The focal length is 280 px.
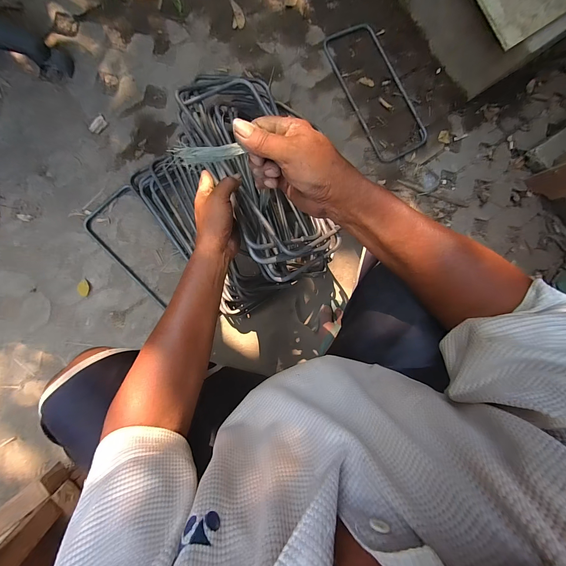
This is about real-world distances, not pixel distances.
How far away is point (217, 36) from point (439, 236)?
2.357 ft

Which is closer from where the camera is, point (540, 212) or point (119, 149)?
point (119, 149)

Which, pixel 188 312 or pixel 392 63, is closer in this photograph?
pixel 188 312

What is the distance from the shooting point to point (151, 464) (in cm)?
25.0

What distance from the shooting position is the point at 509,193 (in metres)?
0.756

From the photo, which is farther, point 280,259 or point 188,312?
point 280,259

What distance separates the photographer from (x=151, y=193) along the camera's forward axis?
599 millimetres

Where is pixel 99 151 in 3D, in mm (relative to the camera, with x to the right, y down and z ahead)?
(-416, -299, 627)

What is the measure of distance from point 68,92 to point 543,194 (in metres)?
1.176

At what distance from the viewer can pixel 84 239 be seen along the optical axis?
0.620 metres

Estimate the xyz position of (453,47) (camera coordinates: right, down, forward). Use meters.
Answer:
(0.407, -0.562, 0.658)

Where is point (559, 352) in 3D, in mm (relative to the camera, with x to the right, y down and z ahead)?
(202, 50, 201)

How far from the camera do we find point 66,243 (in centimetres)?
61.5

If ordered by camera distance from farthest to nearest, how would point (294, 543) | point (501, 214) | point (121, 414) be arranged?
point (501, 214), point (121, 414), point (294, 543)

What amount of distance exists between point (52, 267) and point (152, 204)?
265 mm

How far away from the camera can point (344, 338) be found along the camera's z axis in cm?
44.5

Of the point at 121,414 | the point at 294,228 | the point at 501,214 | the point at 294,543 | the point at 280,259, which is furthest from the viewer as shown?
the point at 501,214

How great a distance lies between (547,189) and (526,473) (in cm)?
84.0

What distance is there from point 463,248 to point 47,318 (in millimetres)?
784

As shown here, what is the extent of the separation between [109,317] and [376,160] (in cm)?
75.2

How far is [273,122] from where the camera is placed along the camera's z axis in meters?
0.277

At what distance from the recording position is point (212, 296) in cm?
36.9

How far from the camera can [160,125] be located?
63.3cm
